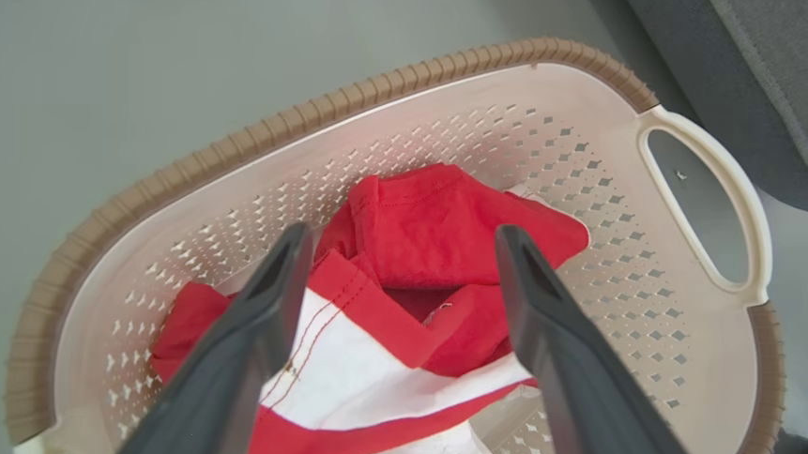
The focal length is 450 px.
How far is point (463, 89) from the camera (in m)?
0.22
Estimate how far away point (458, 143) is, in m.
0.28
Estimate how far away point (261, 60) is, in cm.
32.9
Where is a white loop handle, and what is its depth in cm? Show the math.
Position in the image: (659, 120)
Endpoints: (655, 107), (767, 288)
Apparent span = sqrt((767 - 655)^2 + (288 - 107)^2) = 213 px
Real span ≈ 10.4 cm
Distance from the camera = focal length * real span / apparent span = 450 * 10.4 / 213 = 22.0 cm
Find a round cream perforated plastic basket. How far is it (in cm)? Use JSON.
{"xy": [529, 111], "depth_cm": 25.9}
